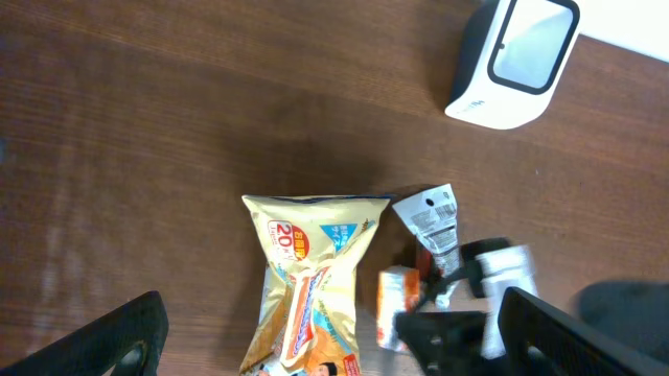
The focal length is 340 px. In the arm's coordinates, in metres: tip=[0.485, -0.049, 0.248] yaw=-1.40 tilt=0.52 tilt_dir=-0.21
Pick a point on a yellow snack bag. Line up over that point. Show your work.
Yellow snack bag: pixel (317, 230)
Going straight down, the gripper lands at: (287, 235)
Offset right in the image: about 0.025 m
Offset up in the image: about 0.004 m
Image right, in the arm's axes = (cos(yaw), sin(yaw)) = (cos(-1.40), sin(-1.40)) = (0.170, -0.985)
Image up, in the arm's axes = (-sin(yaw), cos(yaw)) = (0.985, 0.170)
Move = offset right * image right + offset up * image up = 0.025 * (0.170, -0.985) + 0.004 * (0.985, 0.170) = (0.008, -0.024) m
New position = tip + move = (0.485, -0.049) + (0.008, -0.024) = (0.493, -0.073) m
Length of the move = sqrt(0.008^2 + (-0.024)^2) = 0.025 m
Lined up to begin with (within 0.02 m)? 0.025 >= 0.02, so no
